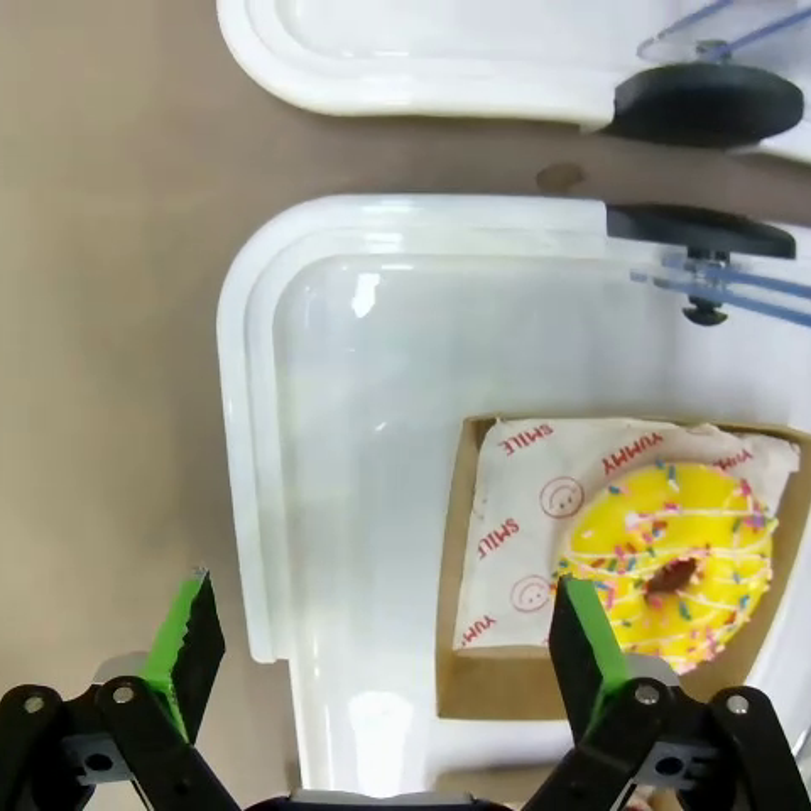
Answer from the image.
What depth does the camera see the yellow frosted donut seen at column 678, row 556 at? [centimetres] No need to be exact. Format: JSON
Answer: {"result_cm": 20}
